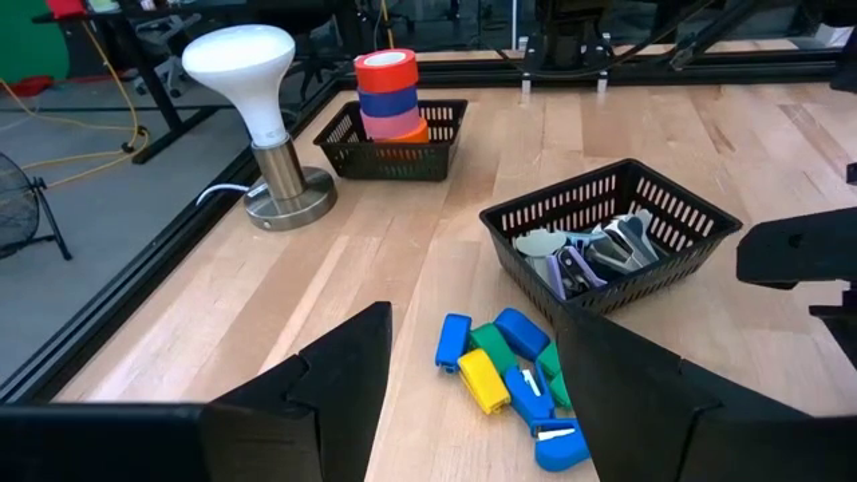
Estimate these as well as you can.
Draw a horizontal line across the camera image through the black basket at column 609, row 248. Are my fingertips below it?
Yes.
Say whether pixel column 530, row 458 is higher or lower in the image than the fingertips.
In the image, pixel column 530, row 458 appears lower than the fingertips.
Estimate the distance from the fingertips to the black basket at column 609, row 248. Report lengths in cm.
I'd put it at 24.4 centimeters.
